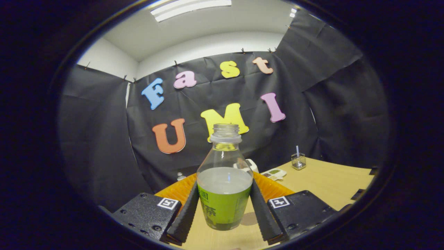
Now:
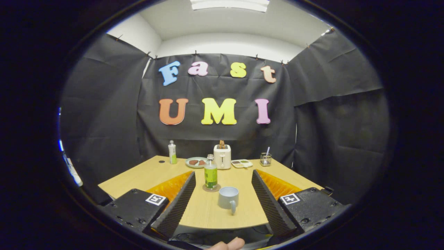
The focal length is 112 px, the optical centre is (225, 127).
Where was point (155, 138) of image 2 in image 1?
[162, 171]
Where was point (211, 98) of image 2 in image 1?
[210, 109]
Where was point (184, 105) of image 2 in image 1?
[182, 126]
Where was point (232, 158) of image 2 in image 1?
[260, 172]
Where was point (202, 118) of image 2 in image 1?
[208, 136]
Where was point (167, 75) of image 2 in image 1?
[152, 96]
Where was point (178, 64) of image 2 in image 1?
[160, 80]
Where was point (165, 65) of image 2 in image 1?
[147, 85]
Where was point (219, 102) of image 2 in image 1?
[221, 112]
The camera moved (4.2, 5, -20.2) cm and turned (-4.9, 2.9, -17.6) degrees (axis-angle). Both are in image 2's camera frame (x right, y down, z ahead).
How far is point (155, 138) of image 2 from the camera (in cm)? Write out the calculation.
Match in image 1: (162, 171)
Lens distortion: too large to triangulate
Estimated depth: about 97.0 cm
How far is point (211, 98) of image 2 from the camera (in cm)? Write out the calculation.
Match in image 1: (210, 109)
Lens distortion: too large to triangulate
Estimated depth: about 109.9 cm
